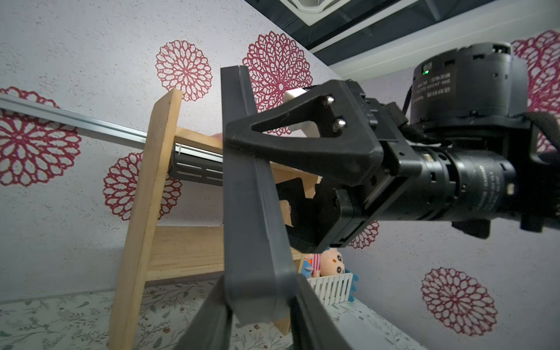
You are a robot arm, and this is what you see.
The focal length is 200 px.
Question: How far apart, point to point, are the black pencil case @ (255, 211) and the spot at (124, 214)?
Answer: 26 inches

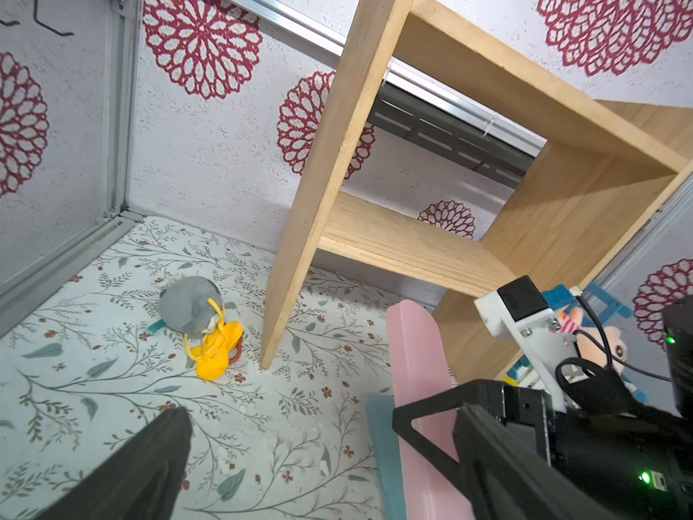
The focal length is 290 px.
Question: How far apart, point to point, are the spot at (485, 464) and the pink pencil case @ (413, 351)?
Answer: 8 inches

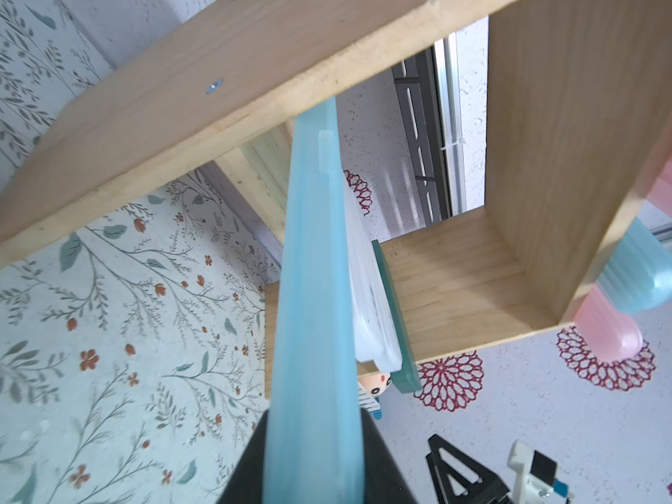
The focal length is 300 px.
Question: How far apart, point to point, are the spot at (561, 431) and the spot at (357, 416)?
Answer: 34 inches

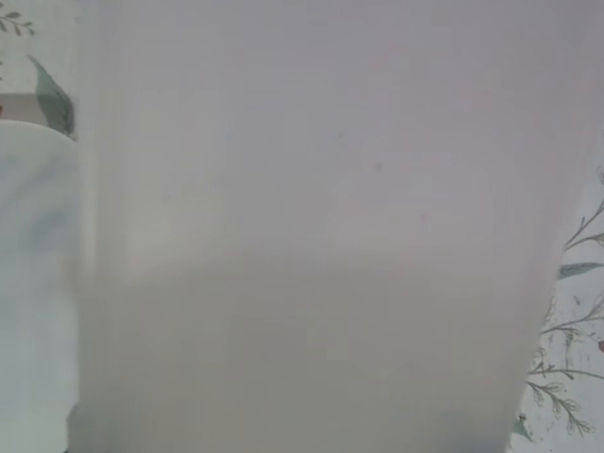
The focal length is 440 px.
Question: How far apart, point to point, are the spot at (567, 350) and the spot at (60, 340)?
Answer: 9 inches

